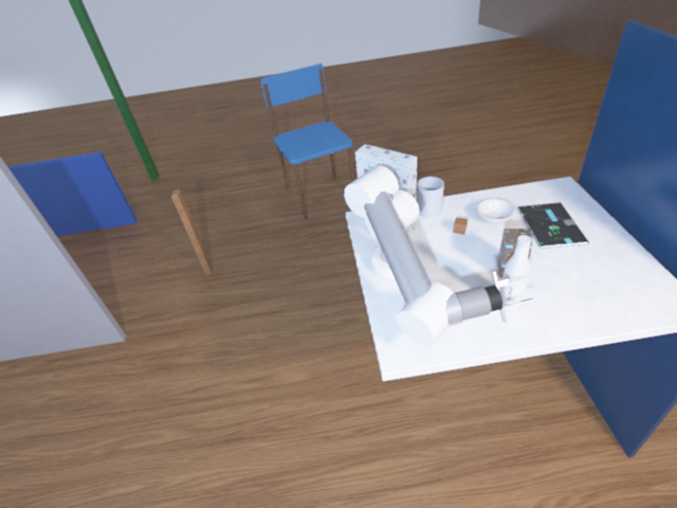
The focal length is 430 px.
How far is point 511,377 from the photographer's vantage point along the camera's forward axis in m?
1.894

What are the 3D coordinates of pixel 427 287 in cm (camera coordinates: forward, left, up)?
(102.3, -21.5, -8.0)

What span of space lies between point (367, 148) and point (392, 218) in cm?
34.2

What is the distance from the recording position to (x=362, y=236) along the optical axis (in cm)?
146.8

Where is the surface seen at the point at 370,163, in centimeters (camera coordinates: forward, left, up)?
(134.6, -10.2, 28.6)

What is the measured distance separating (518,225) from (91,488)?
194.0 centimetres

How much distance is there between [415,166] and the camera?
1305 millimetres

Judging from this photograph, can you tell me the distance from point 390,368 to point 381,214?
0.400 meters

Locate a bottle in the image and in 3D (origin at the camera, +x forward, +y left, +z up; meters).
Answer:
(516,272), at (1.068, -0.447, -0.046)

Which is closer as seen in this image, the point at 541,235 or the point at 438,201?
the point at 541,235

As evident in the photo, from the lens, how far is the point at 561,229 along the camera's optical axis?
4.495 ft

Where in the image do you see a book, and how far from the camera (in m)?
(552, 225), 1.386 m

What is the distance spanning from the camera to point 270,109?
2.791 metres

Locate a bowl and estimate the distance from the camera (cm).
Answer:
[495,211], 148.4 cm

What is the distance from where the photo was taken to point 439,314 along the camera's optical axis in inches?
38.43

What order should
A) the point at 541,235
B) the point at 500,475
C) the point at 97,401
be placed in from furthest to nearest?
the point at 97,401 → the point at 500,475 → the point at 541,235

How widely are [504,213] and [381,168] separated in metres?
0.524

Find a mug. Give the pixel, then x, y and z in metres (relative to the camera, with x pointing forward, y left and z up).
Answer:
(430, 198), at (1.448, -0.311, 0.189)

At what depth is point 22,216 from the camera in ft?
5.697

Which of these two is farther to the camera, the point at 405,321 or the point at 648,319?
the point at 648,319

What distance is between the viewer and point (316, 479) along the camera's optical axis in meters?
1.659
